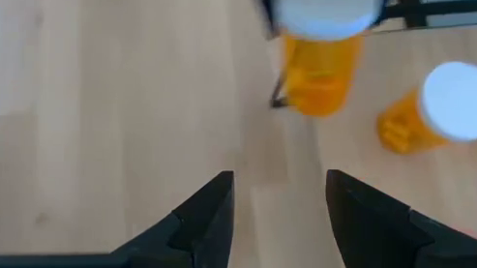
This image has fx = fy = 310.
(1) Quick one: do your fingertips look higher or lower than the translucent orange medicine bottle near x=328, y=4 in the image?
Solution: lower
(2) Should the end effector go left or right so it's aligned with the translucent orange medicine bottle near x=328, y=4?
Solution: right
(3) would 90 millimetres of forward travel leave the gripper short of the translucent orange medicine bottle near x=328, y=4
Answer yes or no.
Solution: no
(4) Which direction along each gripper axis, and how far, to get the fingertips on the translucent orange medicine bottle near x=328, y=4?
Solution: right by 23 millimetres, up by 61 millimetres and forward by 58 millimetres
